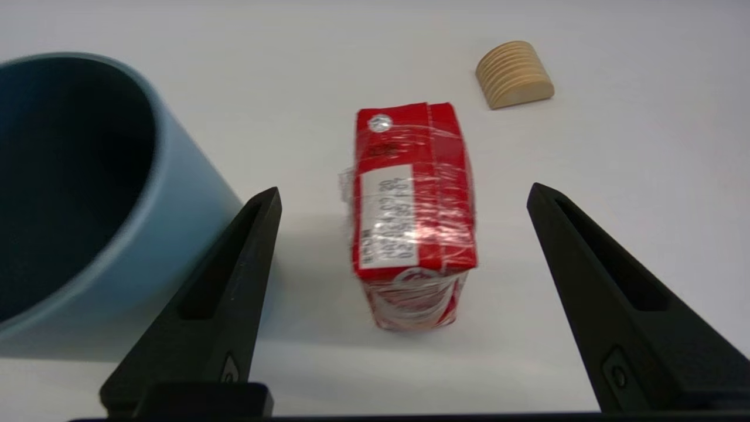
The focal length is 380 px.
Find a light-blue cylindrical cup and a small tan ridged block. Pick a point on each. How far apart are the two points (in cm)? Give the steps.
Light-blue cylindrical cup: pixel (120, 204), depth ≈ 14.3 cm
Small tan ridged block: pixel (511, 74), depth ≈ 20.9 cm
Difference across the image ≈ 18.7 cm
Depth difference = 20.9 - 14.3 = 6.6 cm
Distance = √(difference across the image² + depth difference²) = √(18.7² + 6.6²) = 19.8 cm
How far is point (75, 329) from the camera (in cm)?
7.8
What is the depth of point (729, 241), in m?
0.181
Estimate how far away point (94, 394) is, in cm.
15.9
